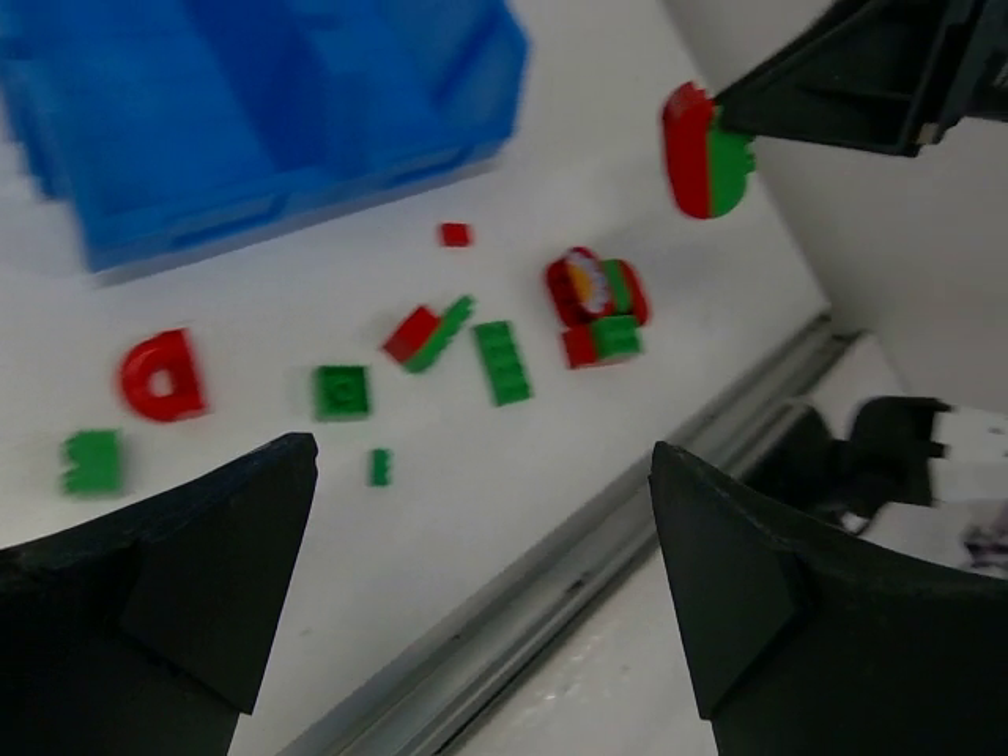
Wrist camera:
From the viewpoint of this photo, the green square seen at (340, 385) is 385 mm away.
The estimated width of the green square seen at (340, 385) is 33 mm.
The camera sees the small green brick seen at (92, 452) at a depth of 297 mm.
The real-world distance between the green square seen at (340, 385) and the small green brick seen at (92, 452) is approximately 136 mm.
